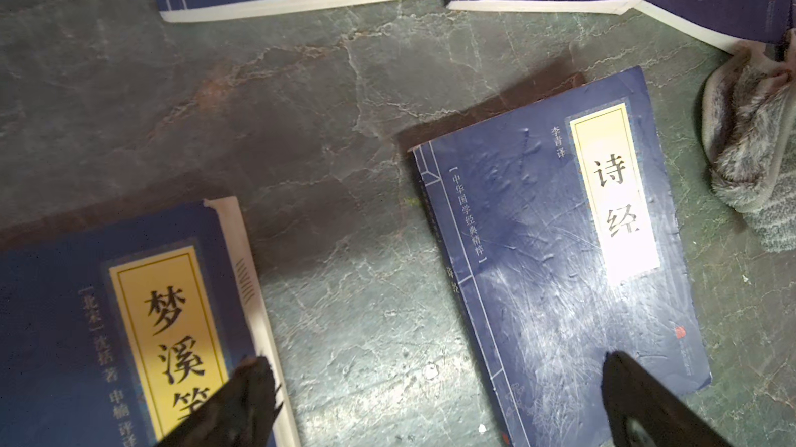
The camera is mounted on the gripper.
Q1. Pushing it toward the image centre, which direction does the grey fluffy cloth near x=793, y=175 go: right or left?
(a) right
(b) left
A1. (b) left

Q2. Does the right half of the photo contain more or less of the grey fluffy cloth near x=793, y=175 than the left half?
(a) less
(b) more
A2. (b) more

